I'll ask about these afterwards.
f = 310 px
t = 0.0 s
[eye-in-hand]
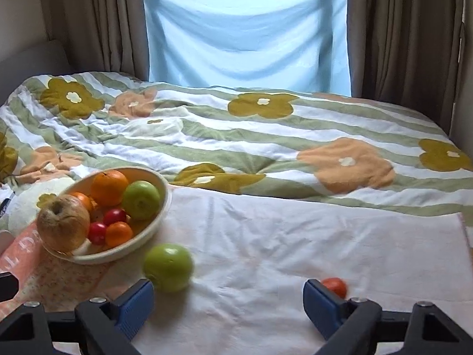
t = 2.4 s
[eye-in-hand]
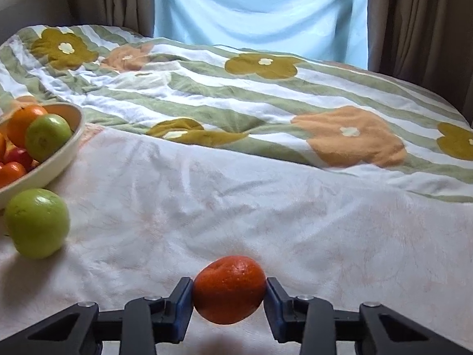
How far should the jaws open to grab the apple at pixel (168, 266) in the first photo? 5.4 centimeters
